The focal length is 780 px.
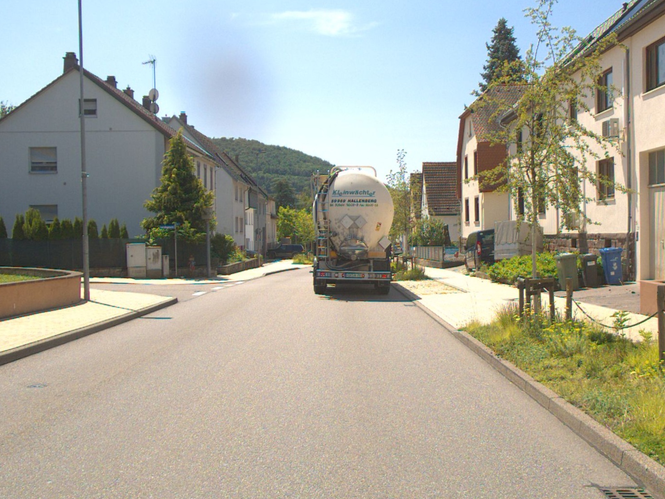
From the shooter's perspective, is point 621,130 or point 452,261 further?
point 452,261

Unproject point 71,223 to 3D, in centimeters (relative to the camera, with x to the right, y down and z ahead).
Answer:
(-1142, -106, 3469)

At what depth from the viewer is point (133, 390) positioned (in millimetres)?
8640

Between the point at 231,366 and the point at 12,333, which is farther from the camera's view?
the point at 12,333

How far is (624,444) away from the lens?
5750 mm

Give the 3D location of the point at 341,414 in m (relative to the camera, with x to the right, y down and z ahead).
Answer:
(0.08, 1.47, 7.31)

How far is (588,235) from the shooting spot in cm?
2764

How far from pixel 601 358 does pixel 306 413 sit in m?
3.50

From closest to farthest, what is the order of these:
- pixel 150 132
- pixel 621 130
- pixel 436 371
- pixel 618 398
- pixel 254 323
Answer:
1. pixel 618 398
2. pixel 436 371
3. pixel 254 323
4. pixel 621 130
5. pixel 150 132

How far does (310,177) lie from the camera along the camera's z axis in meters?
23.0

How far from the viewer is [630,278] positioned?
2350 centimetres

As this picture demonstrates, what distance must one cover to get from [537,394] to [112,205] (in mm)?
37371

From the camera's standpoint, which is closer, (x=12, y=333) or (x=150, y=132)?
(x=12, y=333)

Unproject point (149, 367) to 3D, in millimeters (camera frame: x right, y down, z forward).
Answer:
(-2373, 1464, 10237)

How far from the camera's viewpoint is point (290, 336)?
13757 mm

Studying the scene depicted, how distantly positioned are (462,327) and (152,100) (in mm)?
35939

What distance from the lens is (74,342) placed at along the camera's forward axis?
516 inches

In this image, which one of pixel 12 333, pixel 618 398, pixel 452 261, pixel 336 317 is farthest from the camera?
pixel 452 261

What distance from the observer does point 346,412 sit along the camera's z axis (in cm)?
735

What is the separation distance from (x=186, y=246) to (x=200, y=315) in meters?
20.1

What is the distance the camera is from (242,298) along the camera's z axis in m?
23.7

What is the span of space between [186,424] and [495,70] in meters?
7.91

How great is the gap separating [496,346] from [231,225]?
58544 mm
